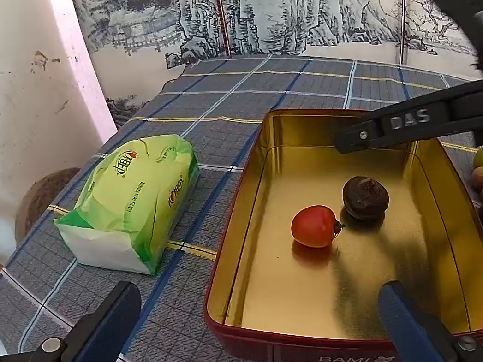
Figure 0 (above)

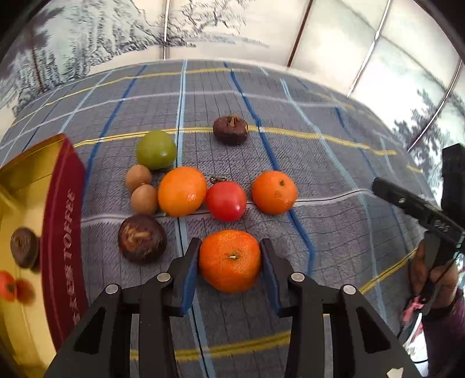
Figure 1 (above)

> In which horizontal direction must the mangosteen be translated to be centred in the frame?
right
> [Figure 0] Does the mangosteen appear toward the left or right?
right
